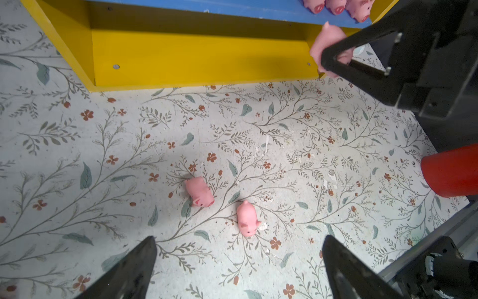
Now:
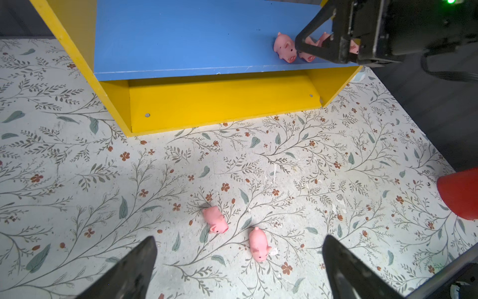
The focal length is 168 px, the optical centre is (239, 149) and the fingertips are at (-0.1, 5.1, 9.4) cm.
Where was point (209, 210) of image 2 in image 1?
[192, 182]
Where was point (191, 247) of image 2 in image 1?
[171, 221]
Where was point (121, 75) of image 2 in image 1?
out of view
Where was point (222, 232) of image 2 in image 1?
[207, 205]
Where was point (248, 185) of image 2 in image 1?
[238, 156]
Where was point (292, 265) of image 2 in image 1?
[281, 240]
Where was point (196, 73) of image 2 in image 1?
[179, 6]
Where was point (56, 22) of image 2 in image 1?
out of view
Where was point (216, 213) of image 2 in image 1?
[201, 185]
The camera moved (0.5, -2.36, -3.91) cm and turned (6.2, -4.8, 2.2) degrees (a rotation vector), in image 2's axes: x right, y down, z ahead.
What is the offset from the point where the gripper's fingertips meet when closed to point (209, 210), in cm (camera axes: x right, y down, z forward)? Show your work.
Same point in image 1: (192, 182)
Lens distortion: small
Corrected for the turn = (192, 182) rotated by (-6.2, 4.8, -2.2) degrees = (207, 202)
Parallax in y = 202 − 210 = -8 px, too small to triangulate
Depth by eye ≈ 28.2 cm
Right of the camera ≈ -5.1 cm
Down from the camera ≈ 9.6 cm
From the fingertips = (right, down, depth) − fingertips = (-5.1, 9.6, 28.2) − (-0.1, 5.1, 9.4) = (-5.0, 4.5, 18.8) cm
Between the fingers? no
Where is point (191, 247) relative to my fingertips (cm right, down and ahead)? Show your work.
Same point in image 1: (171, 221)
Lens distortion: small
Corrected for the turn = (171, 221) rotated by (-6.2, 4.8, -2.2) degrees = (187, 243)
Parallax in x = 187 − 191 = -4 px, too small to triangulate
Depth by eye ≈ 27.6 cm
Right of the camera ≈ -7.9 cm
Down from the camera ≈ 15.0 cm
From the fingertips = (right, down, depth) − fingertips = (-7.9, 15.0, 27.6) − (-0.1, 5.1, 9.4) = (-7.8, 9.9, 18.2) cm
Between the fingers? no
